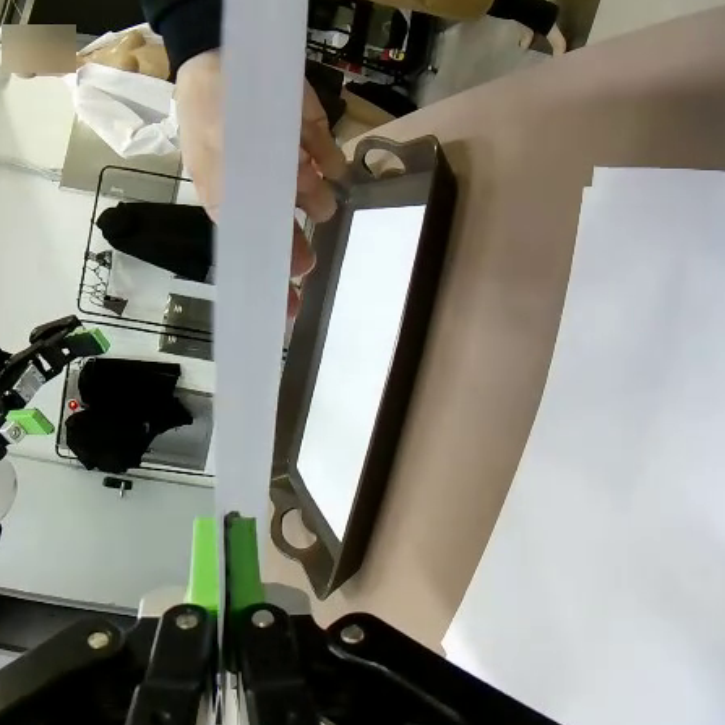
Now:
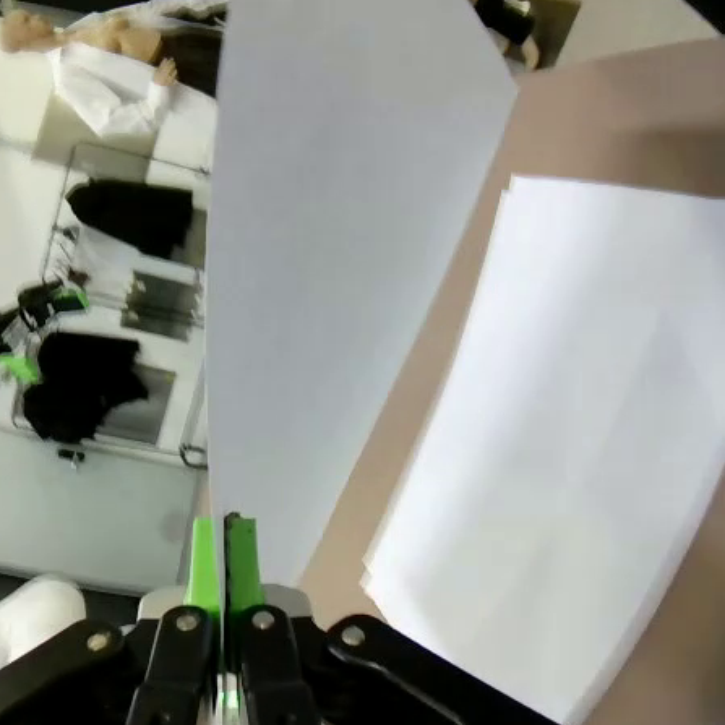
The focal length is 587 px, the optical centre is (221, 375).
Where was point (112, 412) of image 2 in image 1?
[157, 439]
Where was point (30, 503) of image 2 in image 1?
[77, 533]
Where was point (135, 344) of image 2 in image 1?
[176, 368]
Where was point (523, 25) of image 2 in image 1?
[546, 14]
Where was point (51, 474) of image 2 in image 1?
[99, 504]
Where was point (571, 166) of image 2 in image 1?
[672, 151]
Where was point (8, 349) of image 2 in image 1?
[19, 399]
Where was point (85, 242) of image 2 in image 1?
[118, 267]
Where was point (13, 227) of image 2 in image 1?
[46, 256]
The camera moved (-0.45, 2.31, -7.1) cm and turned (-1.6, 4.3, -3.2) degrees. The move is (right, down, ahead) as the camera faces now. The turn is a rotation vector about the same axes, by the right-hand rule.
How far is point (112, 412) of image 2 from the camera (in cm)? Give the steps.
Match in image 1: (157, 439)
Lens distortion: small
With the camera's turn undone = (157, 439) rotated by (1.6, -4.3, 3.2) degrees = (109, 418)
Parallax in y = 418 − 412 = 6 px, too small to triangulate
Estimated depth ≈ 438.4 cm
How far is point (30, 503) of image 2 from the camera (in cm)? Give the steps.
Match in image 1: (77, 533)
Lens distortion: too large to triangulate
Estimated depth ≈ 455.4 cm
